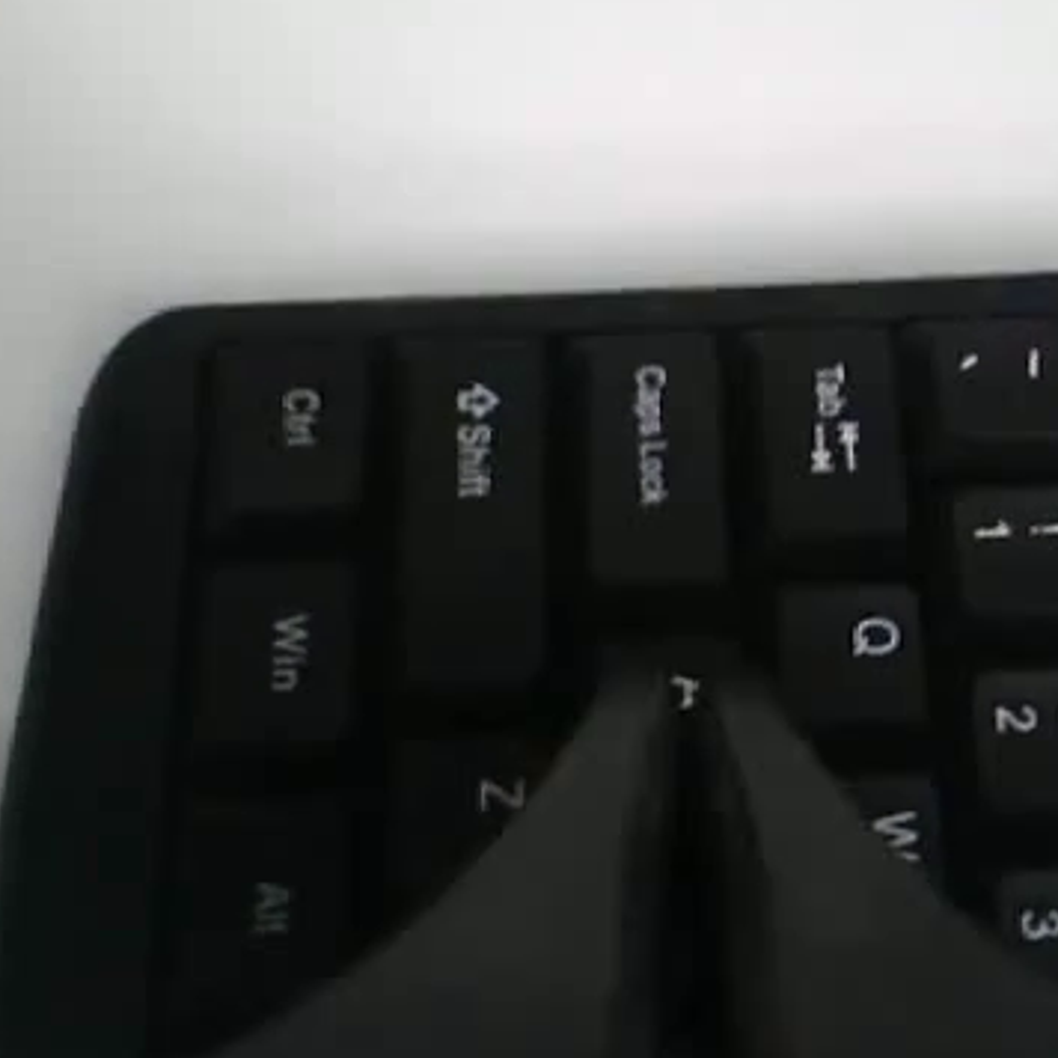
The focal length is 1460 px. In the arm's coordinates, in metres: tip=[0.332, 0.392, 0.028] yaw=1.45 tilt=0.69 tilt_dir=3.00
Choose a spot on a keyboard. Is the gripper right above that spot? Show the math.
Keyboard: pixel (1029, 533)
Spot straight below the gripper: (663, 878)
Gap right in the image ~ 0.037 m
Gap up in the image ~ 0.035 m
Image right, in the arm's axes = (cos(yaw), sin(yaw)) = (cos(1.45), sin(1.45)) = (0.121, 0.993)
Image up, in the arm's axes = (-sin(yaw), cos(yaw)) = (-0.993, 0.121)
Move = gap right * image right + gap up * image up = 0.037 * (0.121, 0.993) + 0.035 * (-0.993, 0.121) = (-0.030, 0.041) m
New position = tip + move = (0.332, 0.392) + (-0.030, 0.041) = (0.302, 0.433) m
Distance to move = sqrt((-0.030)**2 + 0.041**2) = 0.051 m
Lined up (within 0.02 m)? 0.051 >= 0.02, so no
